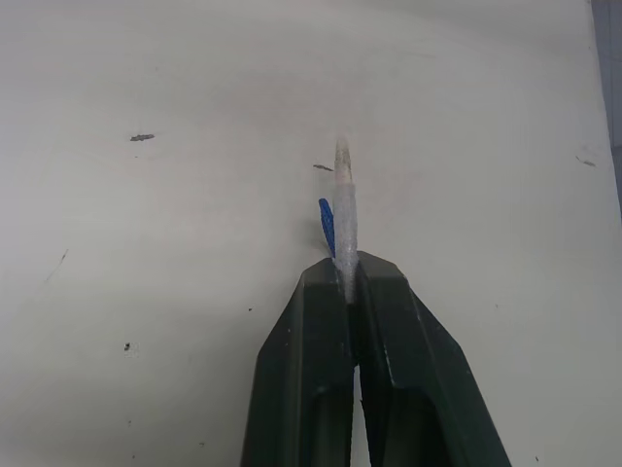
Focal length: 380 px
Prompt: Do you think point column 399, row 339 or point column 264, row 140 is closer to the camera? Answer in a sentence.
Response: Of point column 399, row 339 and point column 264, row 140, the shallower in depth is point column 399, row 339.

Prompt: Distance from camera to point column 208, row 437: does it exceed 4 cm? (yes/no)
Response: yes

Prompt: Say the depth of point column 47, row 267. Answer in a sentence.
Response: The z-distance from the camera to point column 47, row 267 is 10.1 cm.

